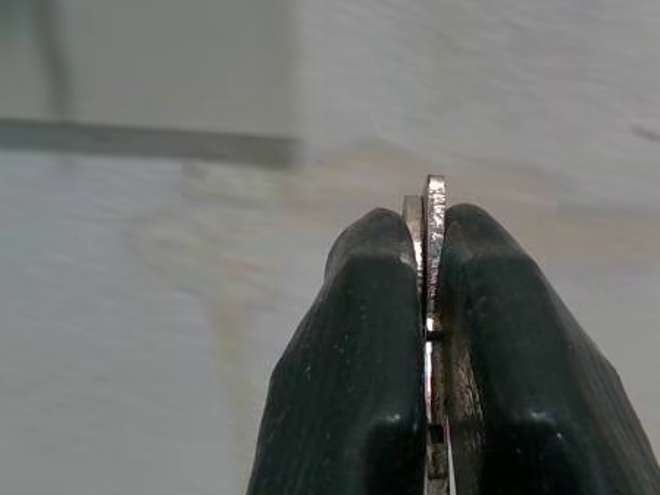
Am I right that the spot at column 250, row 294 is closer to the camera than the spot at column 456, row 479, or not?
no
Calculate the distance from the spot at column 456, row 479 to the spot at column 115, row 116. [centimetres]
17.4 cm
How far off is the spot at column 359, row 375 from whoever took this picture? [centimetres]
6.2 cm
Looking at this photo, what's the depth of the spot at column 91, row 153? [centimetres]
21.8 cm
Report the depth value at the spot at column 115, row 116. [centimetres]
20.6 cm
